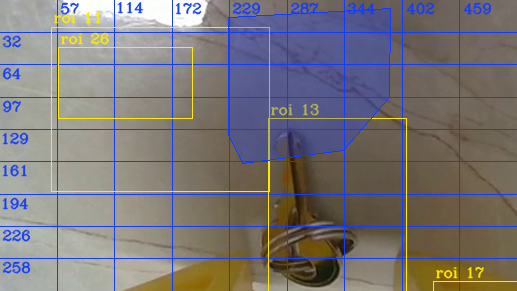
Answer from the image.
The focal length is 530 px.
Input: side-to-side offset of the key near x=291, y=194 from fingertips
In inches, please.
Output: Left by 0.2 inches
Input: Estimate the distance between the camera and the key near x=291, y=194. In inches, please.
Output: Approximately 3.3 inches
